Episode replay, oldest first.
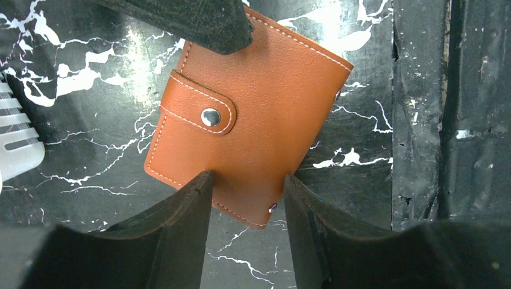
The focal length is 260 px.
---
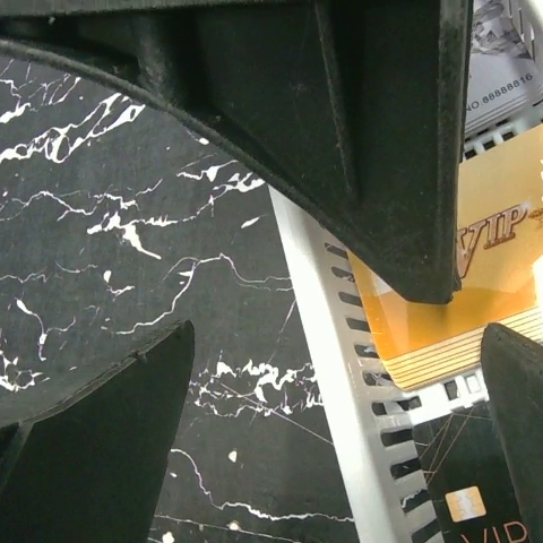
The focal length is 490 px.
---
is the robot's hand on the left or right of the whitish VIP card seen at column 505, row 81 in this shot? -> Left.
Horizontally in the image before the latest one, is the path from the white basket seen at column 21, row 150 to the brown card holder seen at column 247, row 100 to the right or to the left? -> Right.
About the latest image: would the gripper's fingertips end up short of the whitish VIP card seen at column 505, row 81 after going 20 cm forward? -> No.
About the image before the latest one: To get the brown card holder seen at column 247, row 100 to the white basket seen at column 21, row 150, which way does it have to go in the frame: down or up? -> Down.
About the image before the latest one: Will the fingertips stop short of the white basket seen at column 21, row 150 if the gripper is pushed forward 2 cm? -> No.
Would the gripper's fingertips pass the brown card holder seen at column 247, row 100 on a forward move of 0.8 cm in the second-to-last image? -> No.
